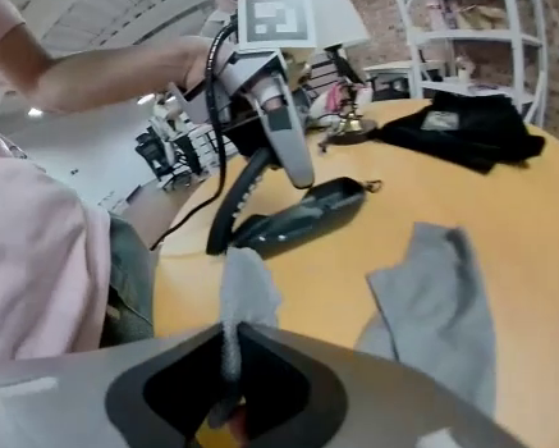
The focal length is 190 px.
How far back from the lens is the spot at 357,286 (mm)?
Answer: The spot at 357,286 sits about 230 mm away.
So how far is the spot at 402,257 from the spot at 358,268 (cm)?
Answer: Approximately 5.9 cm.
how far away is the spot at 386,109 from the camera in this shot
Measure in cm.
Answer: Its depth is about 69.3 cm.
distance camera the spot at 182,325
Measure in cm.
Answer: Looks like 23.8 cm.
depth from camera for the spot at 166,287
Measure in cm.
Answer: About 30.9 cm.
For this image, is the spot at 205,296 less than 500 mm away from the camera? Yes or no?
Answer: yes
